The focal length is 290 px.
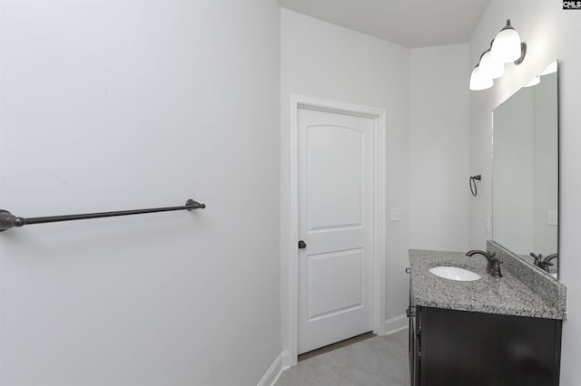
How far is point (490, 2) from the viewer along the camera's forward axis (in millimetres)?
2010

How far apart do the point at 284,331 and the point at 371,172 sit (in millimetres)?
1504

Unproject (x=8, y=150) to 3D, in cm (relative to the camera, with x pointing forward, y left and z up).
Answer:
(70, 67, 10)

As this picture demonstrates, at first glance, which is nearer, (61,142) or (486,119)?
(61,142)

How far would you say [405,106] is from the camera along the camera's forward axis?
272 centimetres

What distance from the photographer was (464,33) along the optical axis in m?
2.45

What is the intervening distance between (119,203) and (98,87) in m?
0.36

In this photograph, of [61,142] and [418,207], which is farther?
[418,207]

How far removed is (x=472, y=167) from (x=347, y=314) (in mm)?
1669

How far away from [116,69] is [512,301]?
175cm

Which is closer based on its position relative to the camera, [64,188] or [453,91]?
[64,188]

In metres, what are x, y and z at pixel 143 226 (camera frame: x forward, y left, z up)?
(1.05, 0.53, -0.12)

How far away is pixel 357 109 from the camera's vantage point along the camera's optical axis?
96.7 inches

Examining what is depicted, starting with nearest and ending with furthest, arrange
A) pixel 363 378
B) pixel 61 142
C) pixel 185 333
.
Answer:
pixel 61 142 → pixel 185 333 → pixel 363 378

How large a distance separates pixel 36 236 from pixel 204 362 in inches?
37.2

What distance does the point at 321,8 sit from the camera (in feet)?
7.07

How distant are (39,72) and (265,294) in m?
1.61

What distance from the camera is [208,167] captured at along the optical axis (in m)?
1.37

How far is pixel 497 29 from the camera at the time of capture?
1.87 m

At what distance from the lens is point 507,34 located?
4.57 ft

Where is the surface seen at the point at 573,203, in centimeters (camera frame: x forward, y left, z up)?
(110, -106, -4)

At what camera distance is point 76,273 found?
2.73 ft

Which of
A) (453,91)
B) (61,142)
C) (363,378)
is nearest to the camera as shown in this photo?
(61,142)
